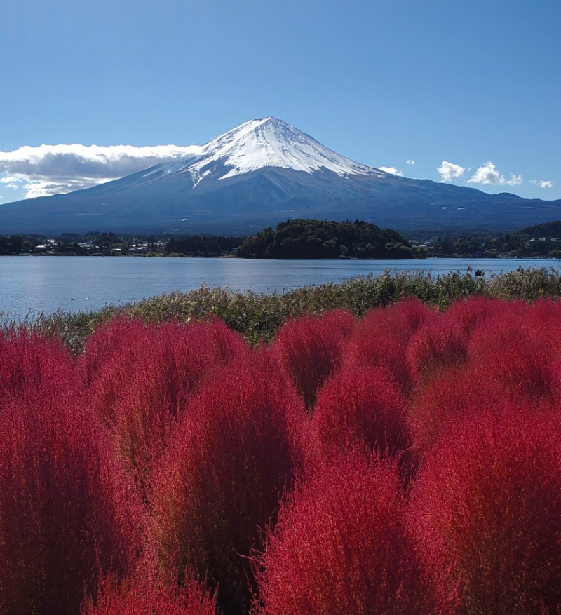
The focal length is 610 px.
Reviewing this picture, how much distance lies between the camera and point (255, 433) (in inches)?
189

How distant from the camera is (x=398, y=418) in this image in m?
5.96

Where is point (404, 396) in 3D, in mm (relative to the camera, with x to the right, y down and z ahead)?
(1569, 1129, 7684)

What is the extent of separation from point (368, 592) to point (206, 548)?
74.2 inches

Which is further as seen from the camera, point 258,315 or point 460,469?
point 258,315

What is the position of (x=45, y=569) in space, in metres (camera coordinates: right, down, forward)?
(-1.33, 1.48, 3.44)

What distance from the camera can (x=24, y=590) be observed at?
11.1ft

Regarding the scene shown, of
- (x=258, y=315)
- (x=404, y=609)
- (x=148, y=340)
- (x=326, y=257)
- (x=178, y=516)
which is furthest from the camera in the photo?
(x=326, y=257)

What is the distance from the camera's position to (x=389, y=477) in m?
3.64

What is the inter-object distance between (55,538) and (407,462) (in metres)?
3.30

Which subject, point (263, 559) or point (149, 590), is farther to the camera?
point (263, 559)

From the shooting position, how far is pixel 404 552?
2.96 meters

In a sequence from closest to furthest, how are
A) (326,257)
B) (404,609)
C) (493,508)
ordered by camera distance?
(404,609)
(493,508)
(326,257)

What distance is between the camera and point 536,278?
2177 cm

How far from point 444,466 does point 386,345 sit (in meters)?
5.04

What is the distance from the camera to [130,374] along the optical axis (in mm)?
7621

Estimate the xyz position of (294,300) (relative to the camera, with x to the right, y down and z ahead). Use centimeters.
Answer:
(44, -21, 1836)

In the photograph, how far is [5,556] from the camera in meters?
3.39

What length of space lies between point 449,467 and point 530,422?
0.81m

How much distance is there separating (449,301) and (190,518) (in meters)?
16.8

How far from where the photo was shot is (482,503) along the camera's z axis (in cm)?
371

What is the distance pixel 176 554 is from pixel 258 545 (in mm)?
588

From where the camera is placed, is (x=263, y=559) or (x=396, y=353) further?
(x=396, y=353)
